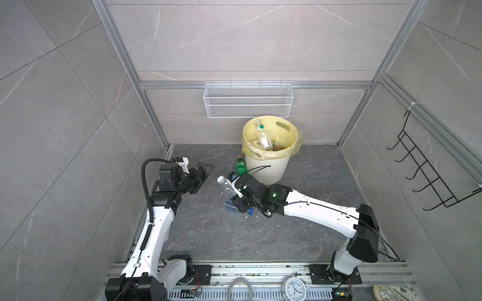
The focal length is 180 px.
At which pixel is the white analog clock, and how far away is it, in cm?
(294, 288), 68.8 cm
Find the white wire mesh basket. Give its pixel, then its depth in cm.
(215, 101), 90.8 cm
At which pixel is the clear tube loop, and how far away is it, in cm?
(240, 279), 77.0 cm
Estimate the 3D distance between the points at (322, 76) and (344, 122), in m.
0.368
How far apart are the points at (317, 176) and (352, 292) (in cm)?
55.3
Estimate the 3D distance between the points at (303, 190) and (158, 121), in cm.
95.0
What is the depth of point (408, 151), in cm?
75.5
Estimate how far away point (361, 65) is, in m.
0.881
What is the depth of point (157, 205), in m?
0.524
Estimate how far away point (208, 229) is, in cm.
87.0
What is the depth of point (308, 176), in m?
1.072
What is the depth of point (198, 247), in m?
0.819
